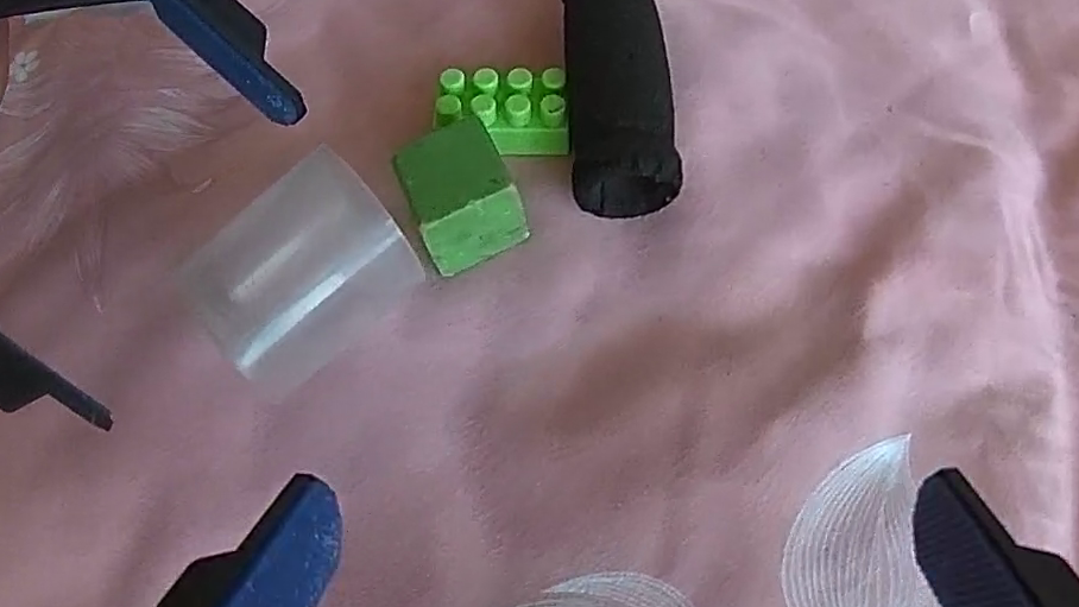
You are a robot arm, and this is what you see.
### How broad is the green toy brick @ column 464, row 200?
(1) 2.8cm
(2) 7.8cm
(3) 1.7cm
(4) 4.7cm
(1)

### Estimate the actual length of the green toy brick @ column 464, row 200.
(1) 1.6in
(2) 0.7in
(1)

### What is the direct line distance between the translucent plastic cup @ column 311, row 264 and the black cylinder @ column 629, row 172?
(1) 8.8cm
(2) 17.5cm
(1)

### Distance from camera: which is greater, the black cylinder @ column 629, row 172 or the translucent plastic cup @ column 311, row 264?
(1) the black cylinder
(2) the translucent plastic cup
(1)

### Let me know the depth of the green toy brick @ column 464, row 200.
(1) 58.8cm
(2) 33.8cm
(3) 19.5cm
(3)

